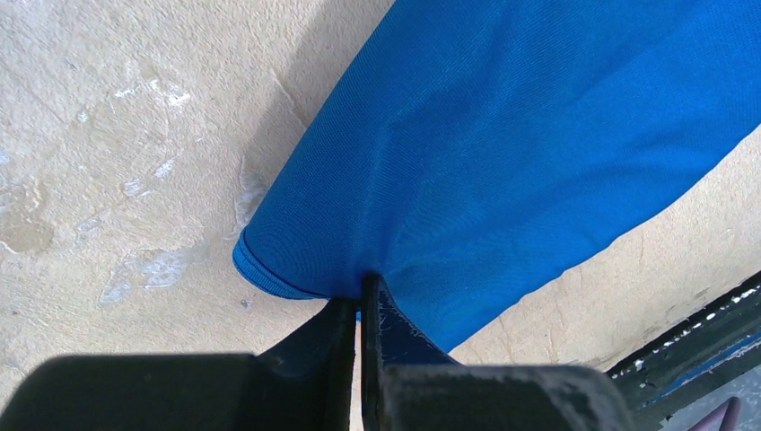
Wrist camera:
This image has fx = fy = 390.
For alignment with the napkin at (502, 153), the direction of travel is right.
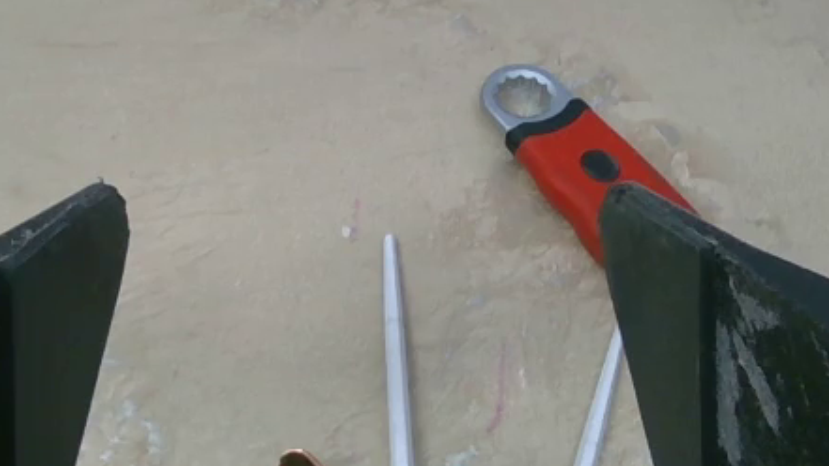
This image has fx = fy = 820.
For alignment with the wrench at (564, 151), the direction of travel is right.
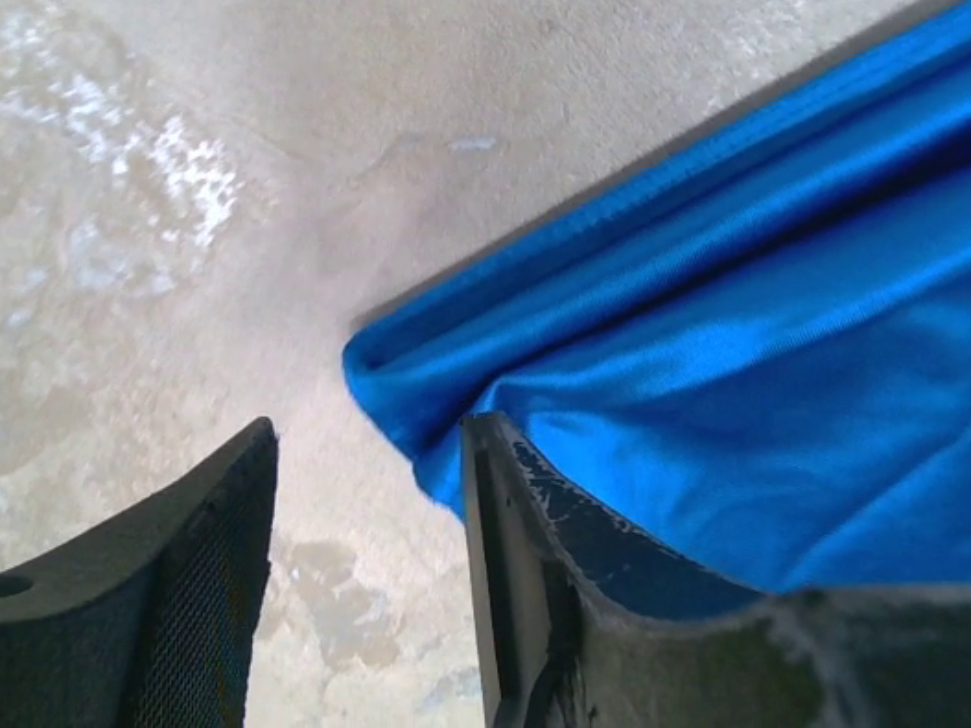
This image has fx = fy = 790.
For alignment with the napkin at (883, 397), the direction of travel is right.
